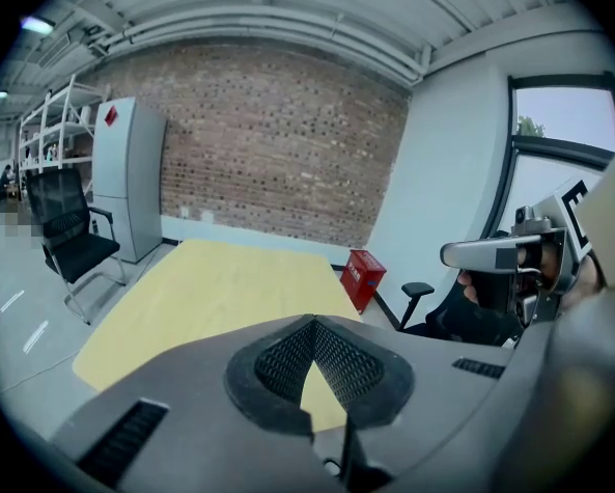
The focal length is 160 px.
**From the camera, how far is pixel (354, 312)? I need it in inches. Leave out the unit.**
15.7

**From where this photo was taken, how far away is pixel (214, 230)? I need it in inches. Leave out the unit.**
65.2

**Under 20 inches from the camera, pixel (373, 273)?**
no

